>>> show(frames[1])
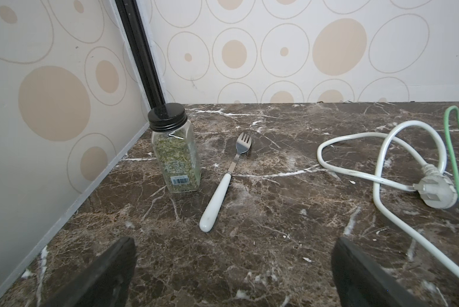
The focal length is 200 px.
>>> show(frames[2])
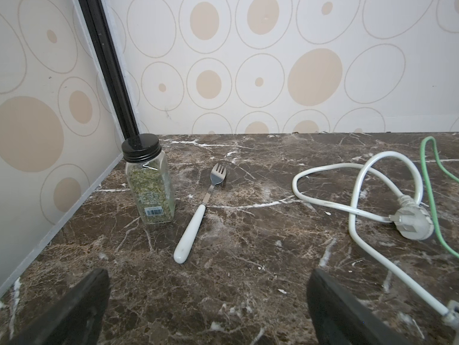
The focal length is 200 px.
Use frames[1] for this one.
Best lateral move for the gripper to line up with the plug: right.
